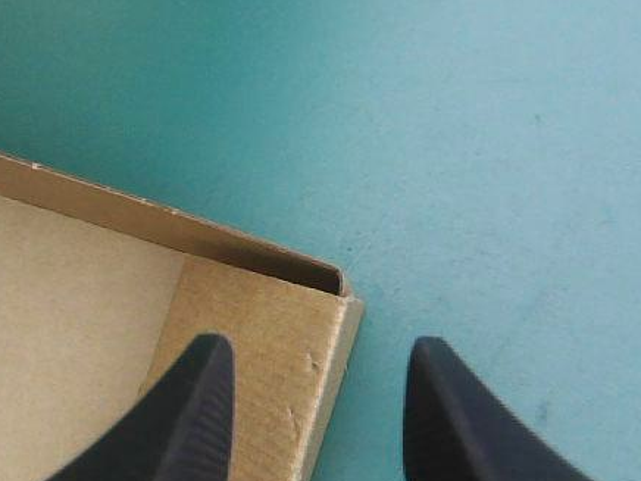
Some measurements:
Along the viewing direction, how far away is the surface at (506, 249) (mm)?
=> 367
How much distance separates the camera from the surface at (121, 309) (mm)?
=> 367
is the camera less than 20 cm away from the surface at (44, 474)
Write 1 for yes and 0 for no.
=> 0
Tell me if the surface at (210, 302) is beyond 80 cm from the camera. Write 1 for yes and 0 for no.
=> 0
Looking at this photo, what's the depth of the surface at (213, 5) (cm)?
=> 40.3
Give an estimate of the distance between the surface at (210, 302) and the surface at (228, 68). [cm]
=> 13.6
